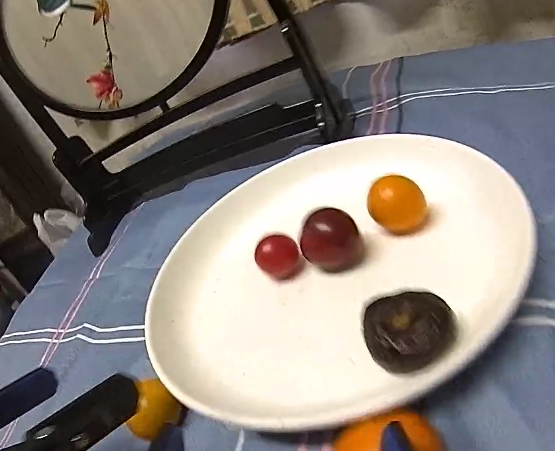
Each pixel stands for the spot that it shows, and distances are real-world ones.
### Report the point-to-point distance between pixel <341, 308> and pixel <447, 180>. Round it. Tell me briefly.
12 cm or so.

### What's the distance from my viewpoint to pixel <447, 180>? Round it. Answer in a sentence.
It's 27 cm away.

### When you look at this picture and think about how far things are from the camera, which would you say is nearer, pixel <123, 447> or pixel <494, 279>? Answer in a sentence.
I'd say pixel <494, 279>.

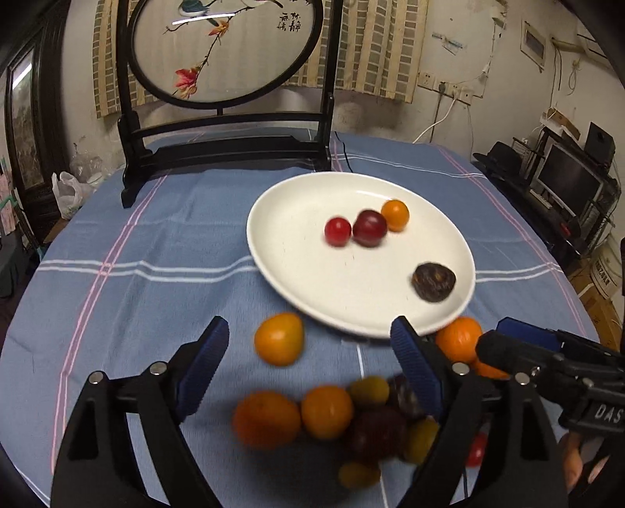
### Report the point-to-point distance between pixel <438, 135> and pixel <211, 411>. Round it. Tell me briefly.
133 cm or so.

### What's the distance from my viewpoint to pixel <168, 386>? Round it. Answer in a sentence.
It's 6 cm away.

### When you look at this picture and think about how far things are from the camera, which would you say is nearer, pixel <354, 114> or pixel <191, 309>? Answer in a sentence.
I'd say pixel <191, 309>.

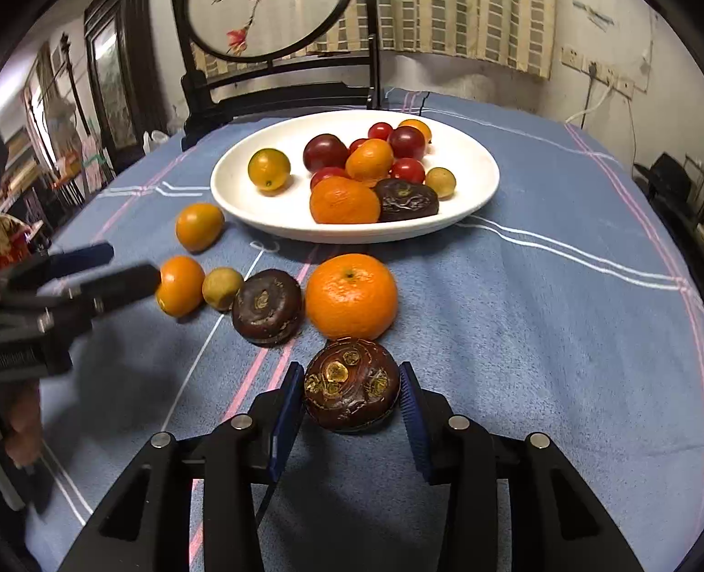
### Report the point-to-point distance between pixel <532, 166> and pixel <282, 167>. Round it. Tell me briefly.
29 cm or so.

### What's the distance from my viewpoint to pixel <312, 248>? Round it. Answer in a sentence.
It's 19 cm away.

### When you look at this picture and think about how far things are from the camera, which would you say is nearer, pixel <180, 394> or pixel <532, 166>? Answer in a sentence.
I'd say pixel <180, 394>.

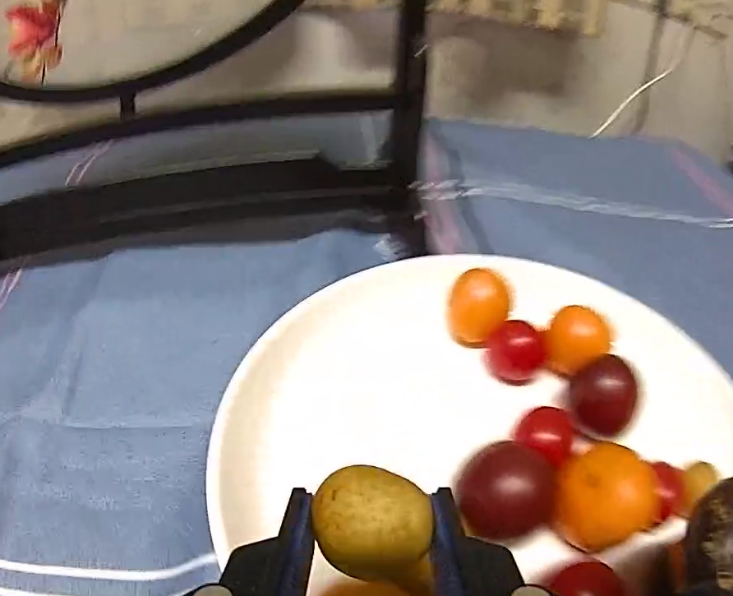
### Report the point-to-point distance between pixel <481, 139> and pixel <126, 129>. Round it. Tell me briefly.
35 cm or so.

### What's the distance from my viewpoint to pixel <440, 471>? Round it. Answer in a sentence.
It's 20 cm away.

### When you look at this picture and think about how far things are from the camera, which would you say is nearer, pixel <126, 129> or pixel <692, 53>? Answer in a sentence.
I'd say pixel <126, 129>.

